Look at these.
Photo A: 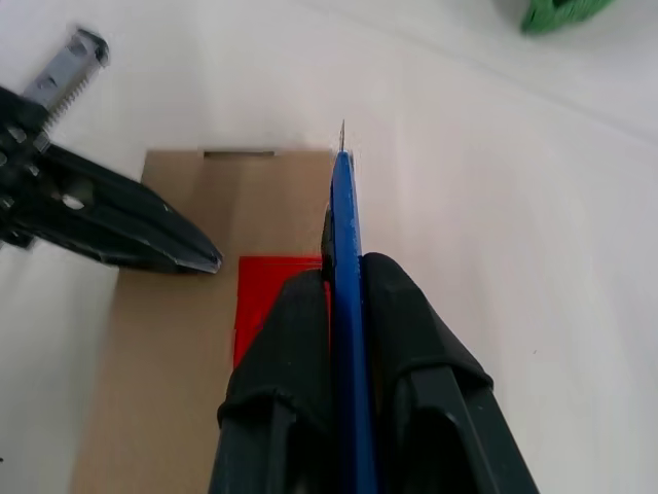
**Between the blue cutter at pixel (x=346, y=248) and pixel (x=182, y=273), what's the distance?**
108 millimetres

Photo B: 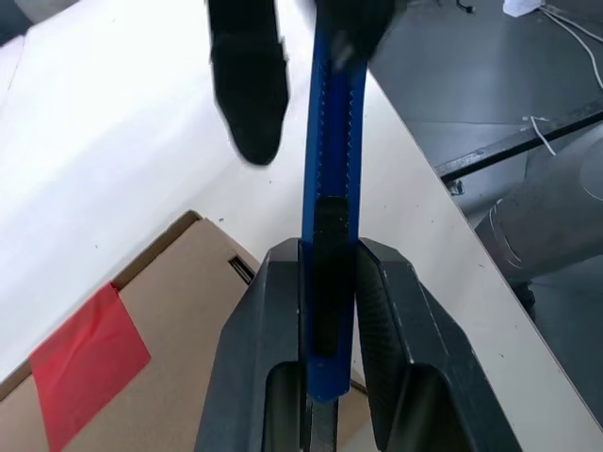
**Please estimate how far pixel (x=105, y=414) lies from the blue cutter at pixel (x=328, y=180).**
122 millimetres

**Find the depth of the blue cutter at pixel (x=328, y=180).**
96 millimetres

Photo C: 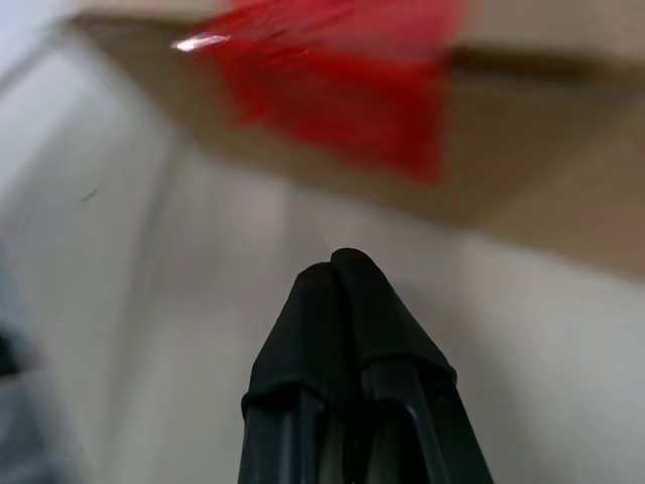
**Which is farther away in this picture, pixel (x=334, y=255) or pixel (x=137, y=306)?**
pixel (x=137, y=306)

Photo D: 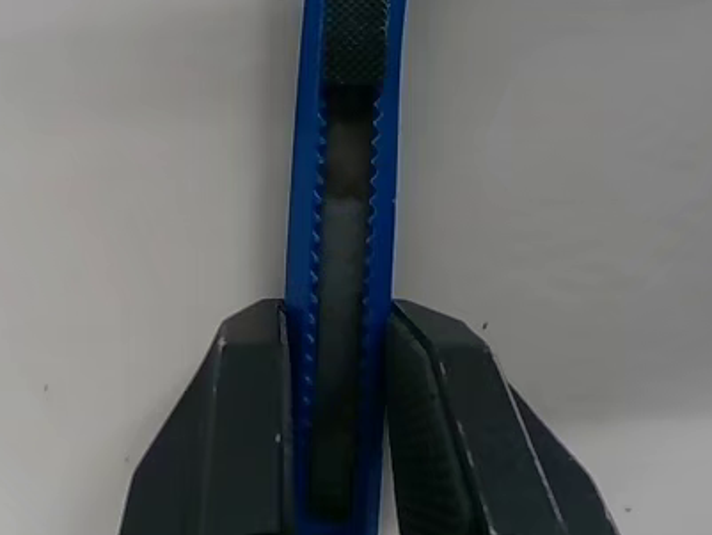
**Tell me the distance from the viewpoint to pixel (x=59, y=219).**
109 millimetres

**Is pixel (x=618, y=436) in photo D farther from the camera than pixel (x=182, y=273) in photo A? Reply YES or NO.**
NO

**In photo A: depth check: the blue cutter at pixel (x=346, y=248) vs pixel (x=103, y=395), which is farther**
pixel (x=103, y=395)

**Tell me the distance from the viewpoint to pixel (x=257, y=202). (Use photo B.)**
268 millimetres

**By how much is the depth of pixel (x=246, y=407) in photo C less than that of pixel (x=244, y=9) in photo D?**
53 millimetres

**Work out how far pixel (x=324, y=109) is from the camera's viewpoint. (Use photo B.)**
98 millimetres

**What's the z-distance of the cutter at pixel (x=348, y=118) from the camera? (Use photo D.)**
100 millimetres

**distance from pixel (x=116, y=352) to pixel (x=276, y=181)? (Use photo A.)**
101 millimetres

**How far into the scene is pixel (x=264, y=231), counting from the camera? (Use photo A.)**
182 millimetres

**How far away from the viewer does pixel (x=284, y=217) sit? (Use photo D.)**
107 millimetres

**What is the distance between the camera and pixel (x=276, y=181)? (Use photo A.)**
195 millimetres

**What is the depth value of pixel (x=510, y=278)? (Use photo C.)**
107 millimetres

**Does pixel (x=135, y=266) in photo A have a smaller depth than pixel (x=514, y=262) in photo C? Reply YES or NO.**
NO

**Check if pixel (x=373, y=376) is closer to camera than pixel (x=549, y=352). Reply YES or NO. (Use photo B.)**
YES

